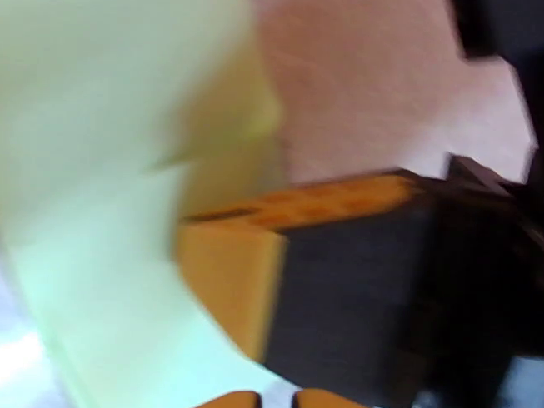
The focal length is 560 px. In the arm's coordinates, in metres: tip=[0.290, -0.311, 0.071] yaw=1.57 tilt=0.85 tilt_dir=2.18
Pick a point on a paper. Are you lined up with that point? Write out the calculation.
Paper: at (80, 53)
Going straight down, the gripper lands at: (66, 294)
Gap right in the image: about 0.005 m
Gap up in the image: about 0.062 m
Image right, in the arm's axes = (cos(yaw), sin(yaw)) = (cos(1.57), sin(1.57)) = (0.001, 1.000)
Image up, in the arm's axes = (-sin(yaw), cos(yaw)) = (-1.000, 0.001)
Move = gap right * image right + gap up * image up = 0.005 * (0.001, 1.000) + 0.062 * (-1.000, 0.001) = (-0.062, 0.005) m
Goal = tip + move = (0.290, -0.311) + (-0.062, 0.005) = (0.228, -0.306) m
Length of the move = sqrt((-0.062)^2 + 0.005^2) = 0.062 m
Lined up (within 0.02 m)? 0.062 >= 0.02, so no
